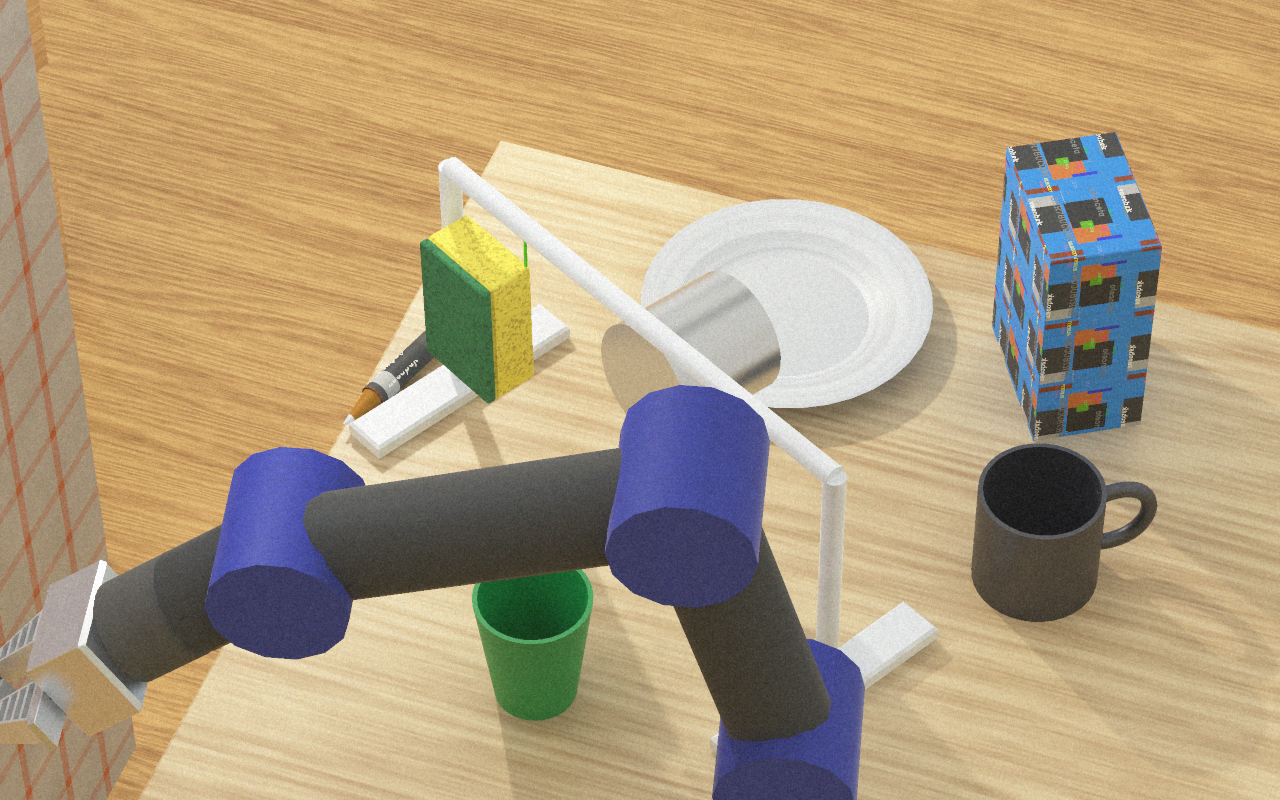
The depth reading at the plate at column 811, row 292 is 9.0 ft.
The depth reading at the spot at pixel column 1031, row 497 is 8.5 ft.
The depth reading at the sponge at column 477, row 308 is 8.3 ft.
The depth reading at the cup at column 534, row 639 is 8.3 ft.
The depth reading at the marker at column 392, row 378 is 8.8 ft.
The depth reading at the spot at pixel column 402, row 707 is 8.3 ft.
